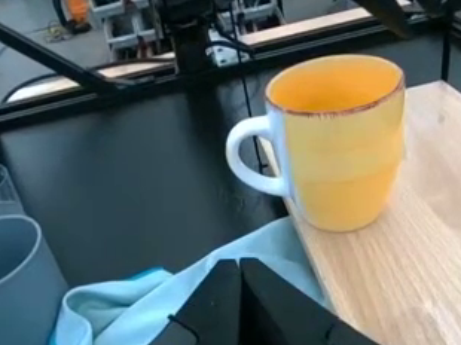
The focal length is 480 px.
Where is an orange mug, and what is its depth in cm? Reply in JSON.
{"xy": [330, 124], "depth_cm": 28.0}
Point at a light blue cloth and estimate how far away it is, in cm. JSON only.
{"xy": [113, 314], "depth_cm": 36.2}
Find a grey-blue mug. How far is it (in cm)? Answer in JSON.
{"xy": [3, 298], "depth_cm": 31.2}
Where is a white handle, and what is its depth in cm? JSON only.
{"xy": [252, 127], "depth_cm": 32.2}
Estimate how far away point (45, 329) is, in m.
0.34
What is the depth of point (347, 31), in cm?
74.2
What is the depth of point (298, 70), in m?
0.34
